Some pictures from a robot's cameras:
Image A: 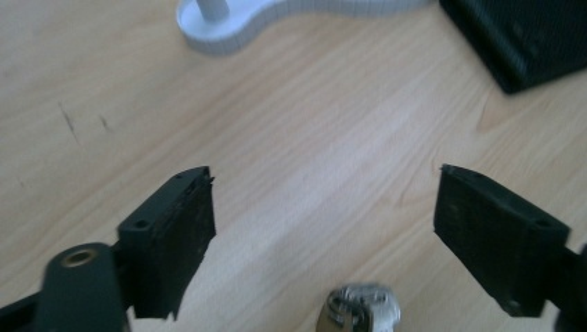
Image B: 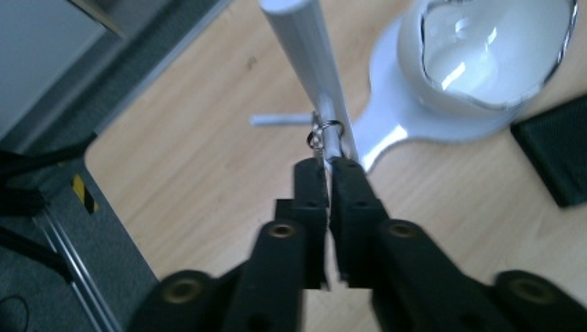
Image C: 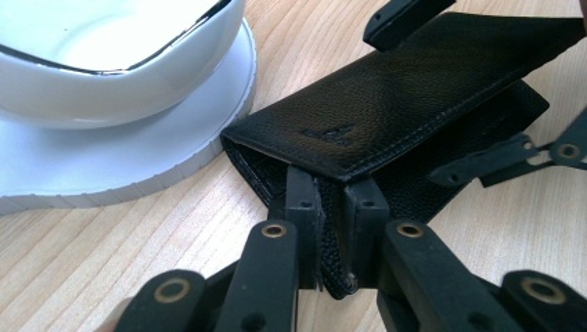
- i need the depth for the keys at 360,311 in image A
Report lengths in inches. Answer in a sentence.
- I'd estimate 5.7in.
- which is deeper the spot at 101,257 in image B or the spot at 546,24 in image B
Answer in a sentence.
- It's the spot at 101,257 in image B.
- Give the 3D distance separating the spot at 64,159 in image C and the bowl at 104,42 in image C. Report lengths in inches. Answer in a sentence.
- I get 2.8in.
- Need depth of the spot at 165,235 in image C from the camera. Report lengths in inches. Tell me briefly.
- Roughly 5.5in from the viewpoint.
